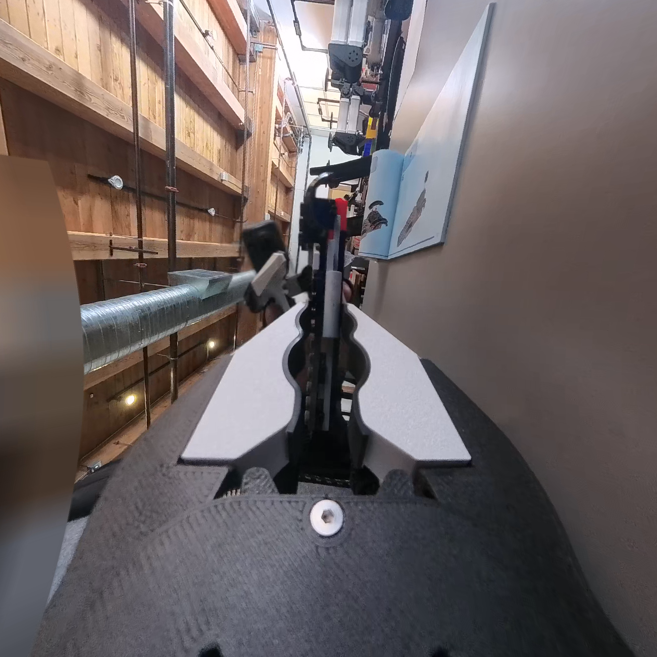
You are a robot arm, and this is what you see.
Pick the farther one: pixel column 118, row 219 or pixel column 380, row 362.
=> pixel column 118, row 219
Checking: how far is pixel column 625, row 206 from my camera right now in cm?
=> 6.2
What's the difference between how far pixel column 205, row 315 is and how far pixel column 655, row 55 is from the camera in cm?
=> 339.6
